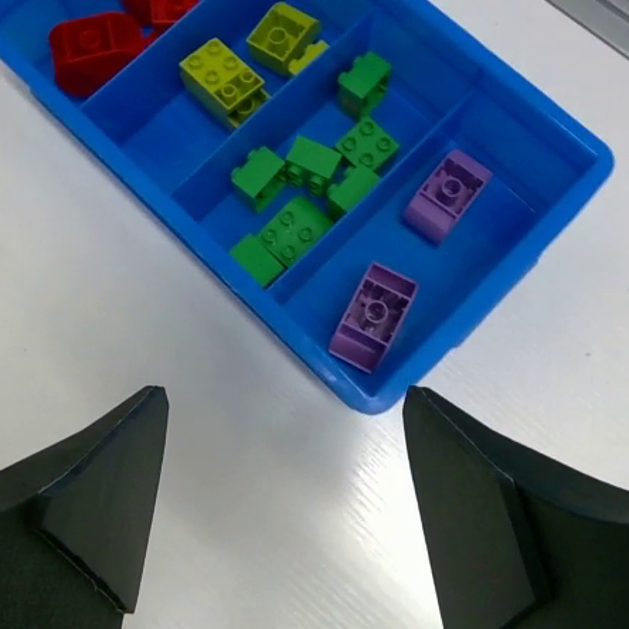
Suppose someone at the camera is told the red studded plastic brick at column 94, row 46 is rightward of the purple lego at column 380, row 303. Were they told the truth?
no

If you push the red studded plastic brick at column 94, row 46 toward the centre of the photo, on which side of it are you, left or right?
left

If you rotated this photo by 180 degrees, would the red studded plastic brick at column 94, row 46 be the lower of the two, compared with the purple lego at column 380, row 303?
yes

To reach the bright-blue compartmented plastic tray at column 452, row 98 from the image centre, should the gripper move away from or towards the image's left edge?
away from

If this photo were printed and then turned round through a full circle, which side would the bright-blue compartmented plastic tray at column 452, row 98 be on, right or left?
right

